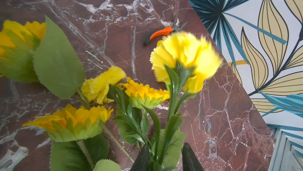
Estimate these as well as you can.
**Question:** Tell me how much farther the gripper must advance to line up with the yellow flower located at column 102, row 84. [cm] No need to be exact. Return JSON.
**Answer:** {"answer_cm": 9}

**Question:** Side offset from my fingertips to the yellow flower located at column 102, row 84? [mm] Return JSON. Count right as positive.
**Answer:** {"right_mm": -94}

